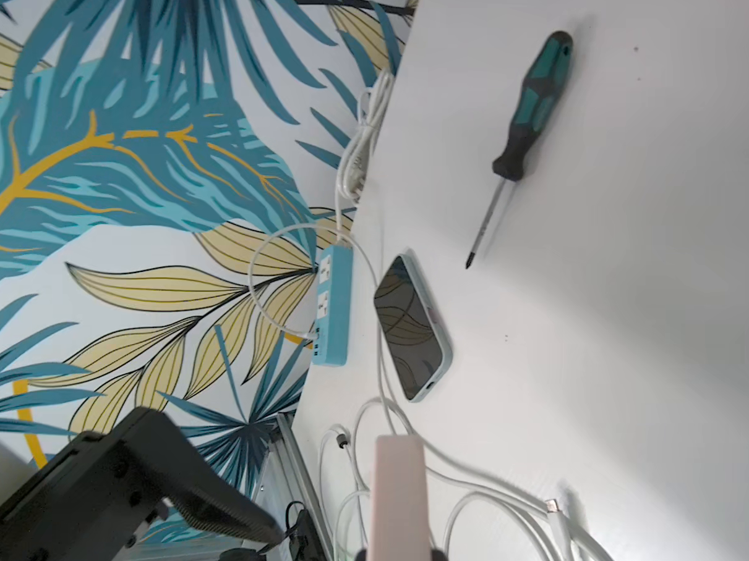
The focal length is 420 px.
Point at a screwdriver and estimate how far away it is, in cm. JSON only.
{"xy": [542, 88], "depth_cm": 30.7}
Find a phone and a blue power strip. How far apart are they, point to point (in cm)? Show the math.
Phone: at (414, 335), depth ~ 42.8 cm
Blue power strip: at (331, 327), depth ~ 57.1 cm
Gap across the image ~ 10.8 cm
Depth gap = 57.1 - 42.8 = 14.3 cm
Straight-line distance = sqrt(gap across the image**2 + depth gap**2) = sqrt(10.8**2 + 14.3**2) = 17.9 cm
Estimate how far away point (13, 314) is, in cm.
53.6
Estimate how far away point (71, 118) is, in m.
0.488
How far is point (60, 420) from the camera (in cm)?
61.4
